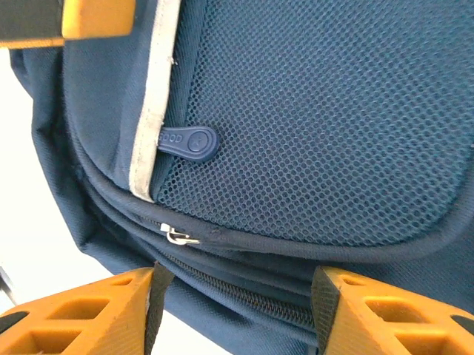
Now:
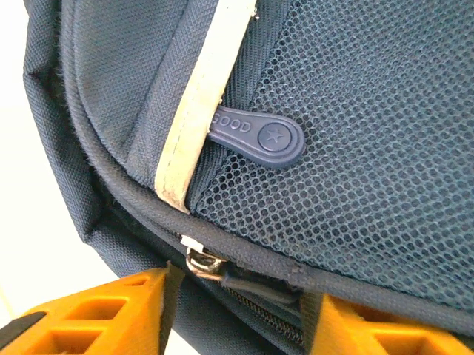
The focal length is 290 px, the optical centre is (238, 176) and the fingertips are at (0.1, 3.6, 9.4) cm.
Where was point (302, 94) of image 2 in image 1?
[214, 107]
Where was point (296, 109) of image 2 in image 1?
[212, 119]
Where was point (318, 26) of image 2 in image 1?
[218, 55]
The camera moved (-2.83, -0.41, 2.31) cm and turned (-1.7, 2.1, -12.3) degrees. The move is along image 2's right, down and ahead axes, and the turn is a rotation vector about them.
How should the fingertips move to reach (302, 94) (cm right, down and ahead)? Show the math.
Match in image 1: (214, 107)
Lens distortion: small
Corrected for the turn = (214, 107) rotated by (1.7, -2.1, 12.3) degrees = (219, 93)
Parallax in x = 219 - 302 = -83 px
Pixels from centre = 219 - 238 = -19 px
Depth = (focal length * move right - pixels from centre * move ahead) / parallax = (290 * (-2.83) - (-19) * 2.31) / (-83) = (-820.7 - (-43.89)) / (-83) = -776.81 / (-83) = 9.4 cm
Right of the camera = (x - centre x) * depth / focal length = (302 - 238) * 9.4 / 290 = 2.1 cm
Down from the camera = (y - centre y) * depth / focal length = (94 - 176) * 9.4 / 290 = -2.7 cm
From the fingertips = (right, down, depth) - fingertips = (2.1, -2.7, 9.4) - (0.1, 3.6, 9.4) = (2.0, -6.3, 0.0) cm
Is that point where the fingertips would close? no
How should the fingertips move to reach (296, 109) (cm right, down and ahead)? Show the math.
Match in image 1: (212, 119)
Lens distortion: small
Corrected for the turn = (212, 119) rotated by (1.7, -2.1, 12.3) degrees = (215, 104)
Parallax in x = 215 - 296 = -81 px
Pixels from centre = 215 - 238 = -23 px
Depth = (focal length * move right - pixels from centre * move ahead) / parallax = (290 * (-2.83) - (-23) * 2.31) / (-81) = (-820.7 - (-53.13)) / (-81) = -767.57 / (-81) = 9.5 cm
Right of the camera = (x - centre x) * depth / focal length = (296 - 238) * 9.5 / 290 = 1.9 cm
Down from the camera = (y - centre y) * depth / focal length = (109 - 176) * 9.5 / 290 = -2.2 cm
From the fingertips = (right, down, depth) - fingertips = (1.9, -2.2, 9.5) - (0.1, 3.6, 9.4) = (1.8, -5.8, 0.1) cm
Is that point where the fingertips would close? no
